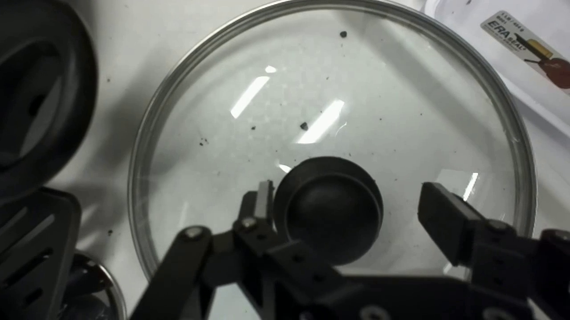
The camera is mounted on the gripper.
Does the camera see the spot at (474, 82) from a shorter distance than the slotted turner at (51, 266)? Write 1 for yes and 0 for no. 0
Camera-to-loop handle at (78, 98) range? Reply in plain English. The distance from the camera to the loop handle at (78, 98) is 112 mm.
Give me the range from the camera to the spot at (124, 123). Reply in plain English. In camera coordinates, the spot at (124, 123) has a depth of 228 mm.
